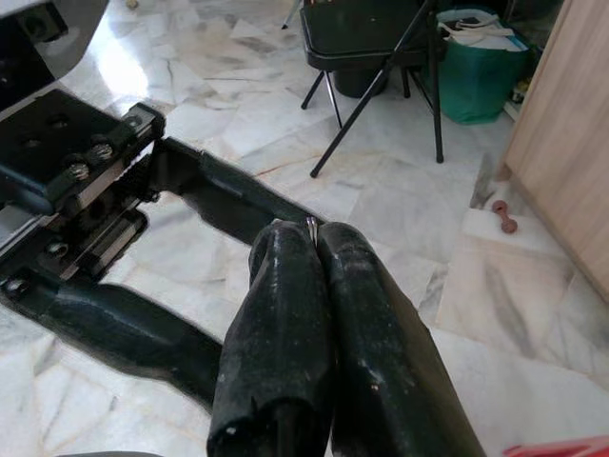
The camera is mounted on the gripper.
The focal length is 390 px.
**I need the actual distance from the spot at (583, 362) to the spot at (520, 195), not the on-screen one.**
486 mm.

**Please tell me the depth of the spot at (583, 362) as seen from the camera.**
840 mm.

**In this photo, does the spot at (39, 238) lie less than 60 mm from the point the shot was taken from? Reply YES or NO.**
NO.

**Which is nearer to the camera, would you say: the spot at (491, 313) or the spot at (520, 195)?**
The spot at (491, 313).

